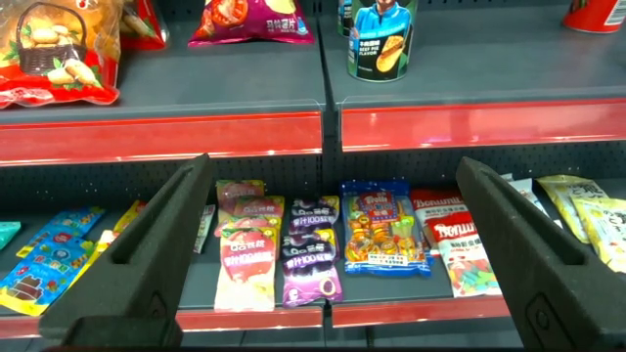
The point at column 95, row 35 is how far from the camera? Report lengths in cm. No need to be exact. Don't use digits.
Thirty-three centimetres.
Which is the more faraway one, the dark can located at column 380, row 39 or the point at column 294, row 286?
The point at column 294, row 286.
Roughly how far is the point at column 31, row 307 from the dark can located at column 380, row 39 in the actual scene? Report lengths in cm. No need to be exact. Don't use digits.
Seventy-nine centimetres.
